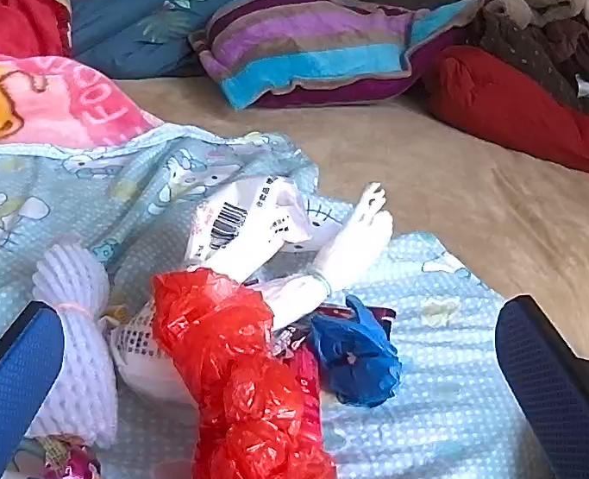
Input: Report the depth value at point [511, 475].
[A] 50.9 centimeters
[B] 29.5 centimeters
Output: [B] 29.5 centimeters
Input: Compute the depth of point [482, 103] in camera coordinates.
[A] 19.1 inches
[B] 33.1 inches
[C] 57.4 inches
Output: [B] 33.1 inches
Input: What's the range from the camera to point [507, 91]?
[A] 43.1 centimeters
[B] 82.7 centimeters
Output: [B] 82.7 centimeters
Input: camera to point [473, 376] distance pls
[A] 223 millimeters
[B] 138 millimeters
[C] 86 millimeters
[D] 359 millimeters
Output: [D] 359 millimeters
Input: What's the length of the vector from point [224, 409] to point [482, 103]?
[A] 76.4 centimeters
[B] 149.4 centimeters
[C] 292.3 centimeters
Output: [A] 76.4 centimeters
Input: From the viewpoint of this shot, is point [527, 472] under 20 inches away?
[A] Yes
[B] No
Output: [A] Yes
